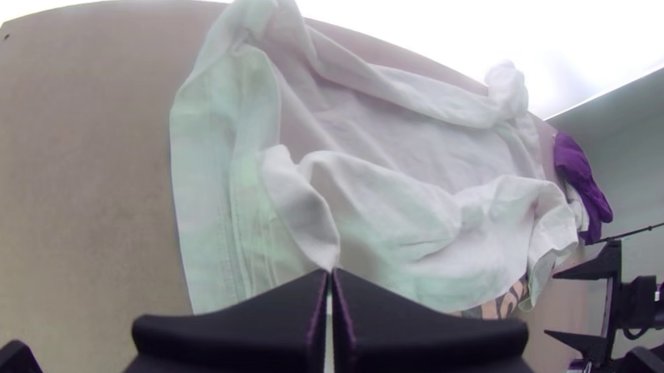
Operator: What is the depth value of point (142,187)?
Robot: 15 centimetres
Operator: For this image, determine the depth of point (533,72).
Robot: 65 centimetres
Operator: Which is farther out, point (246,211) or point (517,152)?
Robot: point (517,152)
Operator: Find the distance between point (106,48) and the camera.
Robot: 15 centimetres
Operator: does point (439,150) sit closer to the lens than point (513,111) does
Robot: yes
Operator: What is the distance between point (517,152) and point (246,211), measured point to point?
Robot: 42 centimetres
